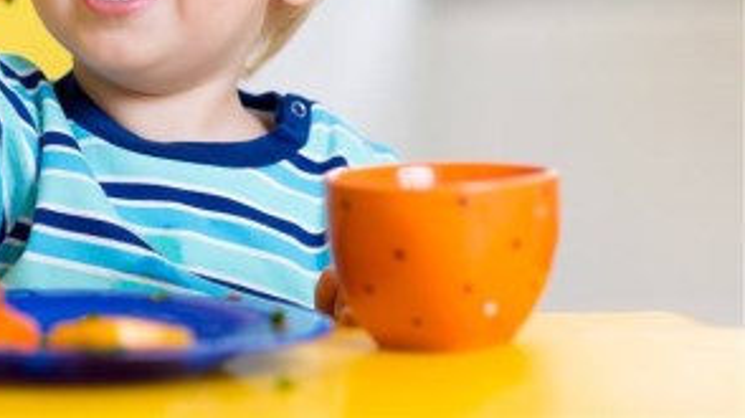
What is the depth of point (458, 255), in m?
1.261
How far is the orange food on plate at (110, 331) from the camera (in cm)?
118.0
